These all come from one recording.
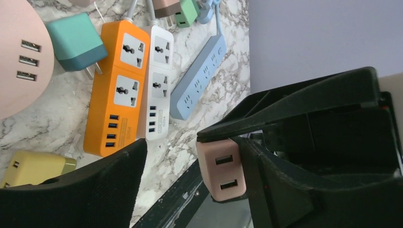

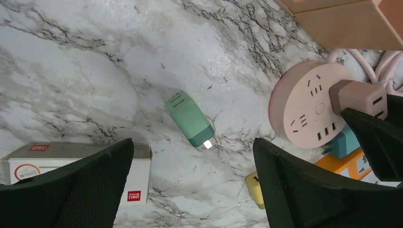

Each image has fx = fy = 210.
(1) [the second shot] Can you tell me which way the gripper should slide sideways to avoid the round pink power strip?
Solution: left
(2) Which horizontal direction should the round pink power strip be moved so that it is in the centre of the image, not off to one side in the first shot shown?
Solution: right
